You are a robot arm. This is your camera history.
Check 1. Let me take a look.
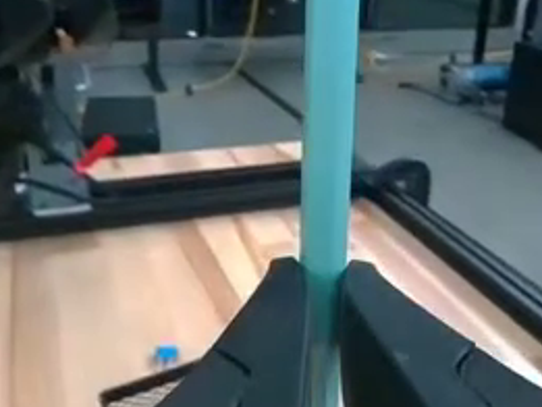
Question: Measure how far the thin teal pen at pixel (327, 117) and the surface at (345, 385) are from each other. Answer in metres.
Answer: 0.038

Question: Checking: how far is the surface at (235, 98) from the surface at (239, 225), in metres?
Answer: 3.354

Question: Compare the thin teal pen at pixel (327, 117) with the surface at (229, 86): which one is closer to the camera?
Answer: thin teal pen at pixel (327, 117)

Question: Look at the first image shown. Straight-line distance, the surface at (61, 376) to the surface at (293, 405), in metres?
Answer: 0.402

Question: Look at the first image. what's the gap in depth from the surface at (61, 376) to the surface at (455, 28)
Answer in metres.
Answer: 4.805

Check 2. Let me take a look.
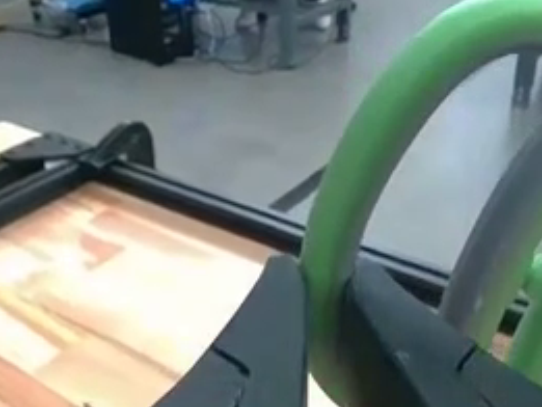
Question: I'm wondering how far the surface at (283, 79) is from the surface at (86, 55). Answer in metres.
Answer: 1.134

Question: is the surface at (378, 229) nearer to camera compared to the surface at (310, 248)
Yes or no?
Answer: No

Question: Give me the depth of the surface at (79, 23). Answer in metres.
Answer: 4.020

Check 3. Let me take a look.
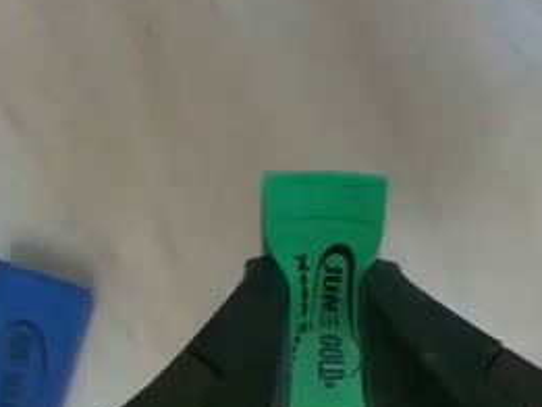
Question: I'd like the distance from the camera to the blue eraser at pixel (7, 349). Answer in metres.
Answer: 0.139

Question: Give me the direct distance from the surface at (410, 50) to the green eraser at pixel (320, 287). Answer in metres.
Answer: 0.046

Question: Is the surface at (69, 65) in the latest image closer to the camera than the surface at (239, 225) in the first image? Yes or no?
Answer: Yes

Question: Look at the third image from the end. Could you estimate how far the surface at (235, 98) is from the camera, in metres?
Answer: 3.928

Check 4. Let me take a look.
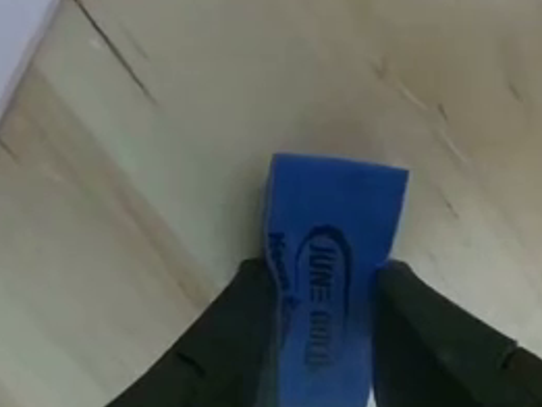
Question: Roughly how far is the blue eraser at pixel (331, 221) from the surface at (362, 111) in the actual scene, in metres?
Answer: 0.017

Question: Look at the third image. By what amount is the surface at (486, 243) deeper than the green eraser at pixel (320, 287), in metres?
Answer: 0.021

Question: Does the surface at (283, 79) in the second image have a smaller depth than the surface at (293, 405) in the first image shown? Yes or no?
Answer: No

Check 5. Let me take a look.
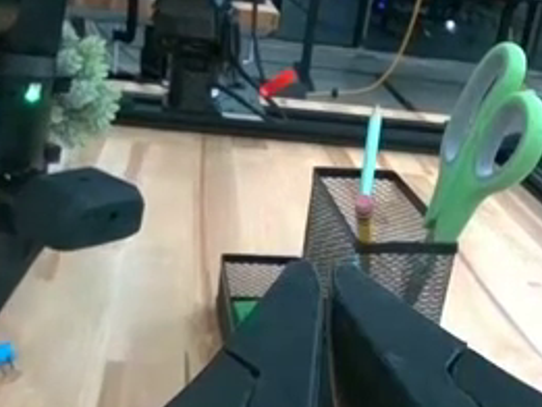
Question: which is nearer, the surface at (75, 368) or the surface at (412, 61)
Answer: surface at (75, 368)

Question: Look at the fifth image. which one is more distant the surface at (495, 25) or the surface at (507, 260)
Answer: surface at (495, 25)

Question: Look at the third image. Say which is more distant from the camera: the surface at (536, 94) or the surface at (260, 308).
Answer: surface at (536, 94)

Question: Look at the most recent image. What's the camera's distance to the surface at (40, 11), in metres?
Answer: 0.321

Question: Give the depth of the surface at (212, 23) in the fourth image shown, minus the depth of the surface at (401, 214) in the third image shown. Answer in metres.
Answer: -0.038

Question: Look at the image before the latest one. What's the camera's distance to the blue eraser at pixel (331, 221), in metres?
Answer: 0.100

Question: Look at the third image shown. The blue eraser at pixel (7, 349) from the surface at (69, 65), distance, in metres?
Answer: 0.059

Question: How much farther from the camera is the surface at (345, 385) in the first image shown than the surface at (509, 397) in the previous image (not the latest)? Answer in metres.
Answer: 0.031

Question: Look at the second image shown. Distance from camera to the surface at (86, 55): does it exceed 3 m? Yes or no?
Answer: Yes

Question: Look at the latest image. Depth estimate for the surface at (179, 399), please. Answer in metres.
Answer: 0.064

